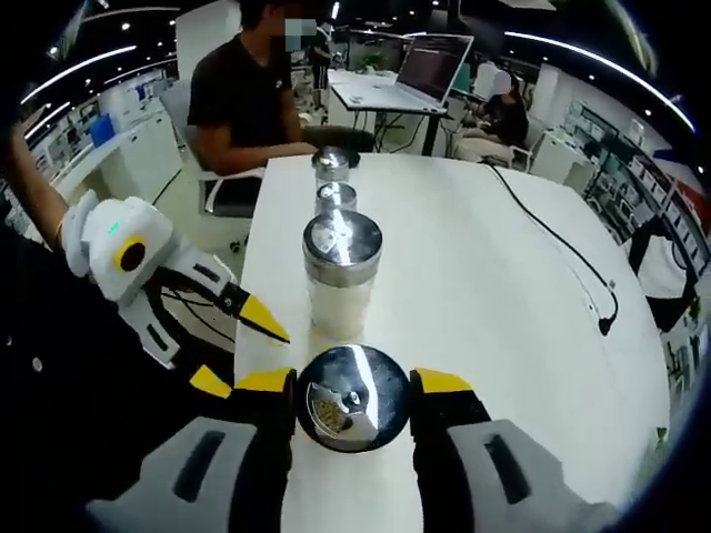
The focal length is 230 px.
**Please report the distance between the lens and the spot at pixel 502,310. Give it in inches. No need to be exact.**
From where the picture was taken, the spot at pixel 502,310 is about 10 in away.

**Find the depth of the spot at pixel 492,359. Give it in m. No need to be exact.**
Along the camera's viewing axis, the spot at pixel 492,359 is 0.22 m out.

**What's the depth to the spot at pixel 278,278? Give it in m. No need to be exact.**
Along the camera's viewing axis, the spot at pixel 278,278 is 0.27 m out.

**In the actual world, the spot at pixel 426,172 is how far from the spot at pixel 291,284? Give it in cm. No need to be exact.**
As the crow flies, the spot at pixel 426,172 to the spot at pixel 291,284 is 39 cm.

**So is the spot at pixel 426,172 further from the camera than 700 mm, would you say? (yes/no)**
No.

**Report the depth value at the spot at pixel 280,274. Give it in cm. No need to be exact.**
The z-distance from the camera to the spot at pixel 280,274 is 28 cm.

